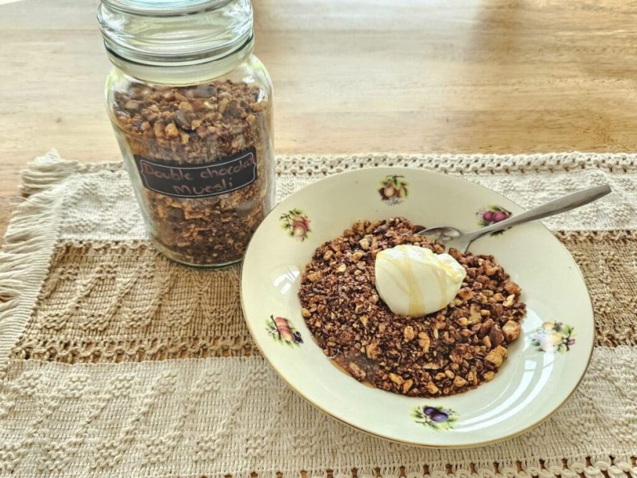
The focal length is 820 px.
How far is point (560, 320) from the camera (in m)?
0.496
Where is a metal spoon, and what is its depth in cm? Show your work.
Position in the image: (525, 216)
Opposite edges: (418, 234), (609, 190)
Apparent size = sqrt((609 - 418)**2 + (234 - 190)**2) = 196 px
Actual size ~ 13.0 cm
Depth = focal length * actual size / apparent size = 820 * 13.0 / 196 = 54.4 cm
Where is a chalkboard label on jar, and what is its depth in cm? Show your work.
Position in the image: (199, 176)
Opposite edges: (141, 180), (256, 172)
Apparent size = sqrt((256 - 141)**2 + (180 - 172)**2) = 115 px
Actual size ~ 7.1 cm
Depth = focal length * actual size / apparent size = 820 * 7.1 / 115 = 50.6 cm
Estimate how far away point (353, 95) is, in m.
0.723
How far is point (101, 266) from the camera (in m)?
0.568
